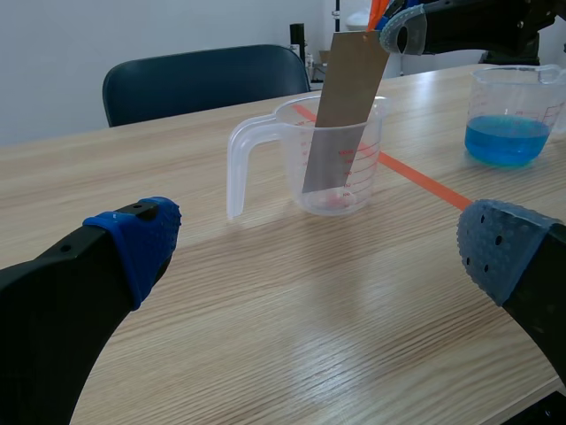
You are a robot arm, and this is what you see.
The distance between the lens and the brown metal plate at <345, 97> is 0.25 m.
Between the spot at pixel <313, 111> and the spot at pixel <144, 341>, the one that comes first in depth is the spot at pixel <144, 341>.
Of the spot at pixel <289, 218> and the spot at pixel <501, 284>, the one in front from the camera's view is the spot at pixel <501, 284>.
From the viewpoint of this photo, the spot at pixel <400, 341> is 0.20 m away.
